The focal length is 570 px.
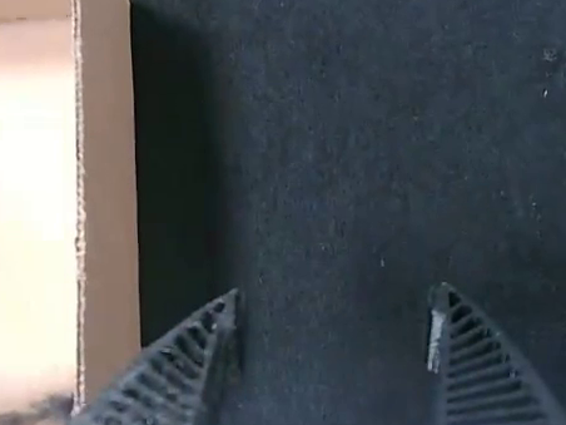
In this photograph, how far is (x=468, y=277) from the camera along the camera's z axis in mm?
172

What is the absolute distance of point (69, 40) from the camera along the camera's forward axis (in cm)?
20.7

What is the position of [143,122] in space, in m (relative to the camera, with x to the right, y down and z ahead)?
(-0.047, -0.030, 0.194)

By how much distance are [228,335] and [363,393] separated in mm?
67

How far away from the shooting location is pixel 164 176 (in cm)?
19.0

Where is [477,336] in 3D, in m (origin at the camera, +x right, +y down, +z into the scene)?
(0.038, 0.024, 0.110)

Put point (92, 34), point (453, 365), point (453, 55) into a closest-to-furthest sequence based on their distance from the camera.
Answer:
point (453, 365), point (92, 34), point (453, 55)

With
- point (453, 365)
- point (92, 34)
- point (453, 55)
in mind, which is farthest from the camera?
point (453, 55)

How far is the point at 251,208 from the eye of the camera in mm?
184

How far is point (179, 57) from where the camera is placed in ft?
0.655

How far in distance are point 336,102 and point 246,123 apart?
0.031 meters

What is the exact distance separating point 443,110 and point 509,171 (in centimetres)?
2.9

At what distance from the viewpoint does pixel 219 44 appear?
0.200 metres

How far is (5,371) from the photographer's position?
0.182m

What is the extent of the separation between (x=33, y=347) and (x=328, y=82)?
0.129 m

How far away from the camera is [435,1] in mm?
197

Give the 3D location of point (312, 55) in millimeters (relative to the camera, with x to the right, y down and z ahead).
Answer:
(10, -53, 195)

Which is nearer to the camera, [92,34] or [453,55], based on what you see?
[92,34]

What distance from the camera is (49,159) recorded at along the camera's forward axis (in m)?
0.197

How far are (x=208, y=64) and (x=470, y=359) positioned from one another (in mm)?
136

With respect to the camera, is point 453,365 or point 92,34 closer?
point 453,365

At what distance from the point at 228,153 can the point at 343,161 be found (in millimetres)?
38
